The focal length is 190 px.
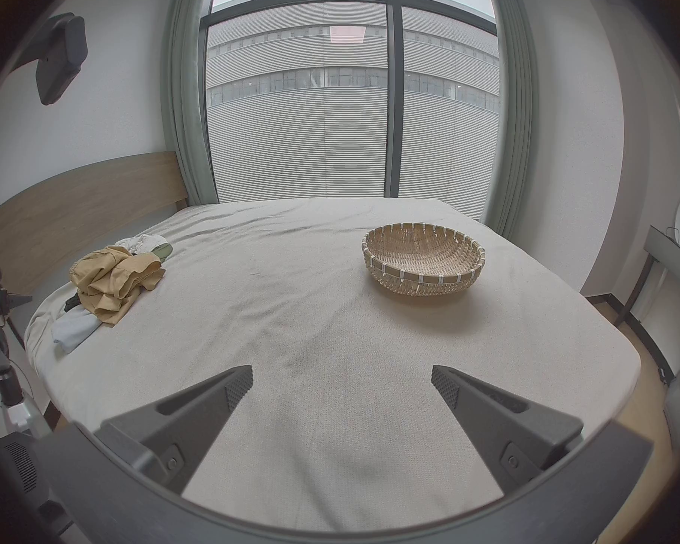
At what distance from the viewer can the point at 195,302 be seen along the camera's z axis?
36.4 cm

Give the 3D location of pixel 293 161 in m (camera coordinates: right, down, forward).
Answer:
(-0.350, -0.827, 1.307)

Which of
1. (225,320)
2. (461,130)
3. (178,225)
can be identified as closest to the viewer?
(225,320)

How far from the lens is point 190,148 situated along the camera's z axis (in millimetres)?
1042

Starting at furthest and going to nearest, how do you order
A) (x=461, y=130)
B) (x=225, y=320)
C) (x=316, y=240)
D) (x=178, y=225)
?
(x=461, y=130)
(x=178, y=225)
(x=316, y=240)
(x=225, y=320)

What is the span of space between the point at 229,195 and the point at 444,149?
1701 millimetres

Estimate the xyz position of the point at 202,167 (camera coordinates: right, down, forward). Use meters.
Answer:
(-1.027, -0.778, 1.153)

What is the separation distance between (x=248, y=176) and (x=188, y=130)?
0.58 m

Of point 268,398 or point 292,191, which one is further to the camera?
point 292,191

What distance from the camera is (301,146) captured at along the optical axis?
1.25 metres

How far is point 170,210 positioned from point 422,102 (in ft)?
6.37

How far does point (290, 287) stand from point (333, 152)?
1269 mm

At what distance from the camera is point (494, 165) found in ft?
3.55

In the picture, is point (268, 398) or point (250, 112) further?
point (250, 112)

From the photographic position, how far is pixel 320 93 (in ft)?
3.48

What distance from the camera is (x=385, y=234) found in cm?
49.9

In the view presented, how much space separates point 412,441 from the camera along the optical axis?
6.05 inches

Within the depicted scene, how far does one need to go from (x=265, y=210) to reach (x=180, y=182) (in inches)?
36.52

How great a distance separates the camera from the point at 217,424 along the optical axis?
0.06 meters

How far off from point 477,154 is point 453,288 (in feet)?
4.96

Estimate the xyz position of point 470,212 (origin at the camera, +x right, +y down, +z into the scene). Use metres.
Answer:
(1.081, -0.495, 1.384)

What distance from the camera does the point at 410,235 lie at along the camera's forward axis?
51.3cm

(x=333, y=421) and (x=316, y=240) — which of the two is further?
(x=316, y=240)
